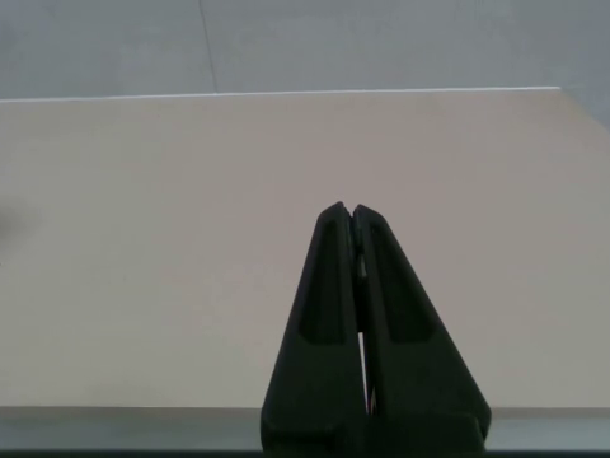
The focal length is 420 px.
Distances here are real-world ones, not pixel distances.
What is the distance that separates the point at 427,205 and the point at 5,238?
1.551ft

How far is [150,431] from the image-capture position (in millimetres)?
325

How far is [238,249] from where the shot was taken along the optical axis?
431 millimetres

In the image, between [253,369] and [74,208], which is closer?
[253,369]

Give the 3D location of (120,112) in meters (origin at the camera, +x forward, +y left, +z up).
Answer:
(0.687, 0.302, 0.190)

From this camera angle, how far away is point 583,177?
0.49 metres

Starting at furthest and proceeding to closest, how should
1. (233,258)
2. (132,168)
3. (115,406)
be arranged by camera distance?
(132,168), (233,258), (115,406)

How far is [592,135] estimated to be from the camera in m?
0.55

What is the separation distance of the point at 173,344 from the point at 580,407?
32.1cm

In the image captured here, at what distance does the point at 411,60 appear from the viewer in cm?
65.8

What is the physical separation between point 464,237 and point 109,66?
2.054ft

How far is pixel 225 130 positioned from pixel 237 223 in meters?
0.21

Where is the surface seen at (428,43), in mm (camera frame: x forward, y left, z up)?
(641, -194, 290)

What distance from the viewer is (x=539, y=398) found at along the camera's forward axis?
301 mm

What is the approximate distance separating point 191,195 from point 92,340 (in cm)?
20.3

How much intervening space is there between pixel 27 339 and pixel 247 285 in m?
0.19

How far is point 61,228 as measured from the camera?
47.4cm

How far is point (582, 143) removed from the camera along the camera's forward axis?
545 mm

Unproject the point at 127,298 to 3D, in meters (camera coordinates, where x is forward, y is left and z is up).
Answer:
(0.394, 0.166, -0.065)

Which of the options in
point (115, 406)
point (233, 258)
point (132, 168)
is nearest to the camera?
point (115, 406)

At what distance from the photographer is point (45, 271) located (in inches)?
16.90

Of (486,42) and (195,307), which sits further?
(486,42)

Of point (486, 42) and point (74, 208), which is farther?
point (486, 42)
